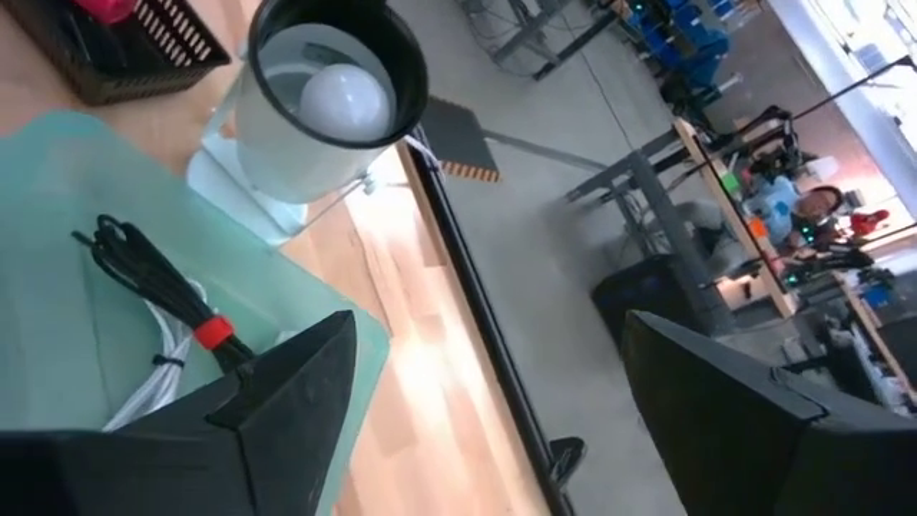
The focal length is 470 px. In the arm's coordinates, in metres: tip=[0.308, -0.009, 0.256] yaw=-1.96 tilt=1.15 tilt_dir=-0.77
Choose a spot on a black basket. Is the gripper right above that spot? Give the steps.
Black basket: at (141, 58)
Spot straight below the gripper: (171, 499)
Offset right in the picture ≈ -0.138 m
Offset up in the picture ≈ 0.314 m
Picture right, in the arm's axes = (cos(yaw), sin(yaw)) = (cos(-1.96), sin(-1.96)) = (-0.379, -0.925)
Picture up, in the arm's axes = (-sin(yaw), cos(yaw)) = (0.925, -0.379)
Move = offset right × picture right + offset up × picture up = -0.138 × (-0.379, -0.925) + 0.314 × (0.925, -0.379) = (0.343, 0.009) m
Target = tip + move = (0.308, -0.009) + (0.343, 0.009) = (0.651, 0.000) m
Distance to move = √(0.343² + 0.009²) = 0.343 m
Lined up (within 0.02 m)? 0.343 ≥ 0.02, so no
